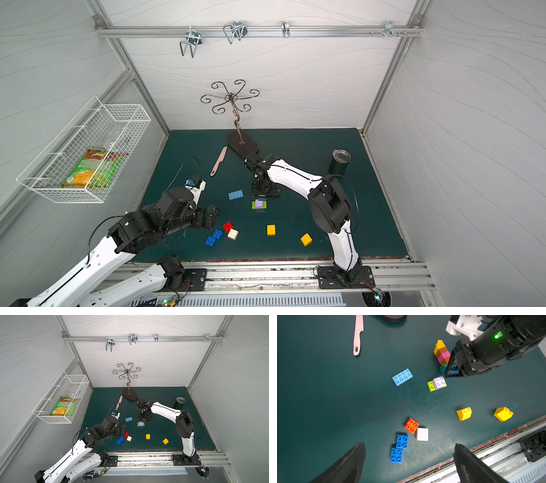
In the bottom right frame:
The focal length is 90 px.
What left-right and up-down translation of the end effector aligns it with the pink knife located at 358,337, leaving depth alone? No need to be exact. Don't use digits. eighteen centimetres left, then eleven centimetres up
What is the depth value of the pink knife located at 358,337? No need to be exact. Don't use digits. thirty-three centimetres
